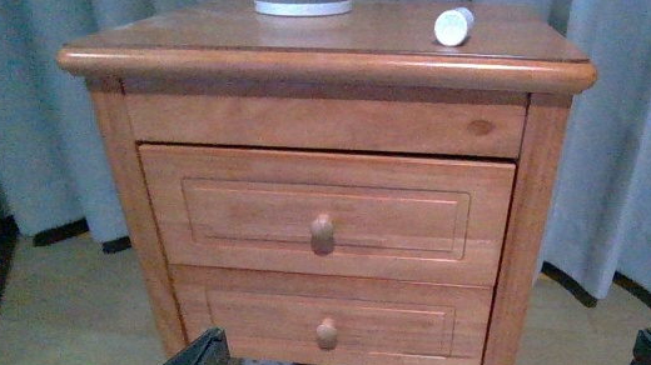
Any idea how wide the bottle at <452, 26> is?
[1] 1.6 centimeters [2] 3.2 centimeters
[2]
